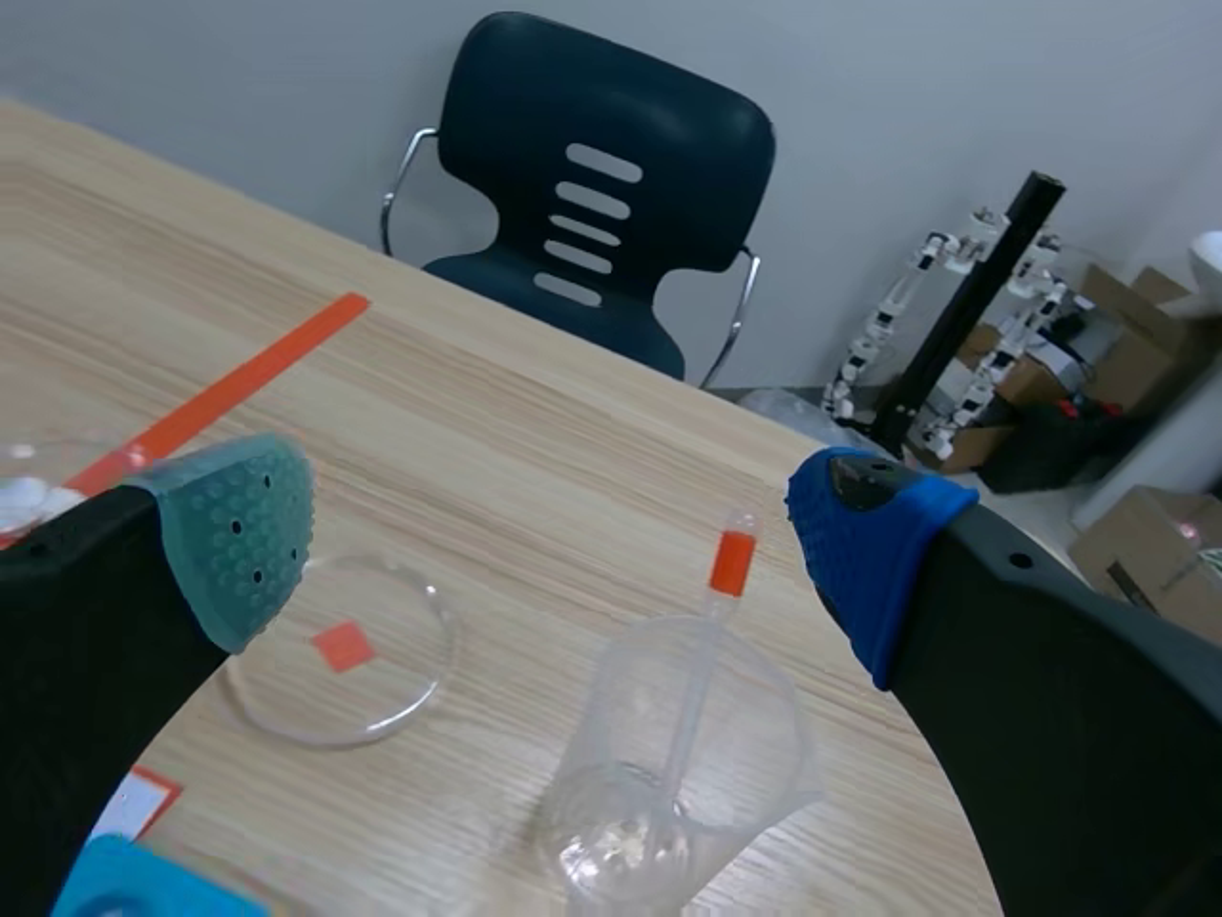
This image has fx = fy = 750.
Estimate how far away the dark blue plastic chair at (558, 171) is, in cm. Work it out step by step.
Physical size ~ 46.5 cm
Edges: (439, 121), (755, 256)
Size in the image = sqrt((755 - 439)**2 + (256 - 121)**2) = 344 px
Depth = focal length * physical size / size in the image = 750 * 46.5 / 344 = 101.4 cm
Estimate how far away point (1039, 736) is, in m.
0.08
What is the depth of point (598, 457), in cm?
46.3
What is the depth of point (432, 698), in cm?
31.3
